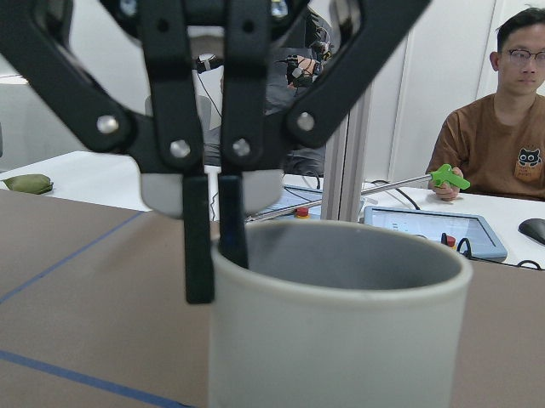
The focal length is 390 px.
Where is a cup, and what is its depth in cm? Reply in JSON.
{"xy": [341, 316], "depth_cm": 10.1}
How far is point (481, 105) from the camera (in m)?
1.433
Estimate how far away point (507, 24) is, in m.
1.300
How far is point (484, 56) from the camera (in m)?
2.193
